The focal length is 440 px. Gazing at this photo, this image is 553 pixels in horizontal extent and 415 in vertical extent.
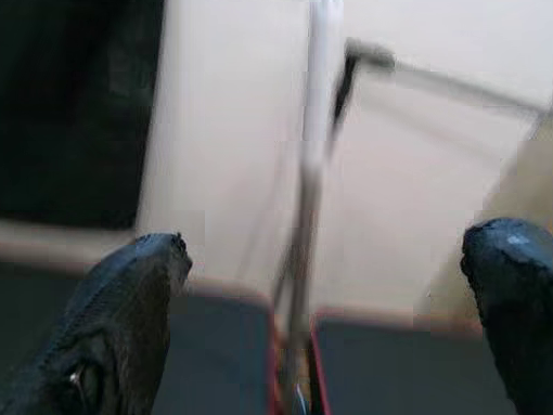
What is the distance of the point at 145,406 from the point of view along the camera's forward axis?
0.270 ft

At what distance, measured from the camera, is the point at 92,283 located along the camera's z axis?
0.246ft

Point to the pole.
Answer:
(309,171)

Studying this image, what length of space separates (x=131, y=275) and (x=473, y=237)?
70 mm

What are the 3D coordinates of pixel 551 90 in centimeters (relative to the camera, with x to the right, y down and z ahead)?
(55.5, -23.7, 87.9)

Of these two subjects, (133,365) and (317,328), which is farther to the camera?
(317,328)

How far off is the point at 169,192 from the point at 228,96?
0.731 feet

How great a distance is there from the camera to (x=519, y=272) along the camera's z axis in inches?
3.05

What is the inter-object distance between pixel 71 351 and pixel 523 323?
0.241 feet

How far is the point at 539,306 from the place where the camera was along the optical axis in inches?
2.90

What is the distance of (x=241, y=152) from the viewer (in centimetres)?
83.5

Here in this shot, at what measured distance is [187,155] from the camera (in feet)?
2.69

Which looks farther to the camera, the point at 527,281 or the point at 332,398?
the point at 332,398

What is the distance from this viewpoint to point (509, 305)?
8.1cm

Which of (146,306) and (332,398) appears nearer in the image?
(146,306)

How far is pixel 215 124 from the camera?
0.80 metres

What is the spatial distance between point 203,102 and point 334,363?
0.48 metres

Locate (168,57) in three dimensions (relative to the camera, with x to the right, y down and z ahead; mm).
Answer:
(-175, -243, 704)
